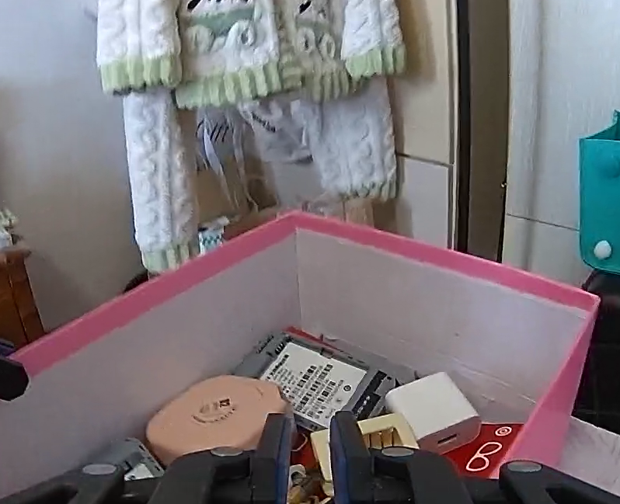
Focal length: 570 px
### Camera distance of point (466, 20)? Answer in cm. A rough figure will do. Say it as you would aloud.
Seventy-four centimetres.

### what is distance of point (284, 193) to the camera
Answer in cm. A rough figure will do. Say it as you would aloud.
One hundred sixty-two centimetres.

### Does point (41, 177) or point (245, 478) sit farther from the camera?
Point (41, 177).

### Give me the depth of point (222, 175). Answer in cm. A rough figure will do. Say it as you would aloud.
One hundred fifty-eight centimetres.

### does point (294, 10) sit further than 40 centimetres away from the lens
Yes.

